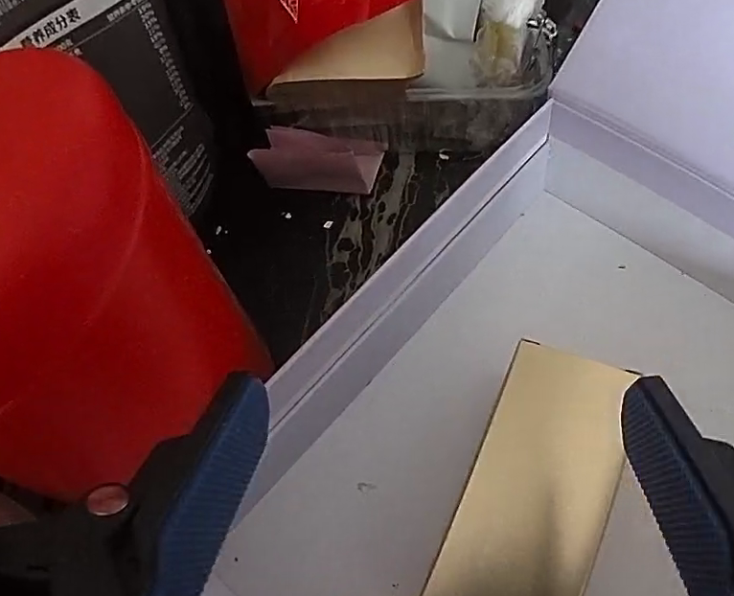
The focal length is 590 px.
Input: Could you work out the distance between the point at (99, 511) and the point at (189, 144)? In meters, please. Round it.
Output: 0.18 meters
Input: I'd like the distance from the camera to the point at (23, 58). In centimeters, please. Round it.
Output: 12 centimeters
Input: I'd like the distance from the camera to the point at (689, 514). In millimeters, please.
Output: 79 millimeters
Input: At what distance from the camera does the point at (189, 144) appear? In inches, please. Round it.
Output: 9 inches
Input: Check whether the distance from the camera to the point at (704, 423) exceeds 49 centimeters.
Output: no
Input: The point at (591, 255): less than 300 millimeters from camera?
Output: yes
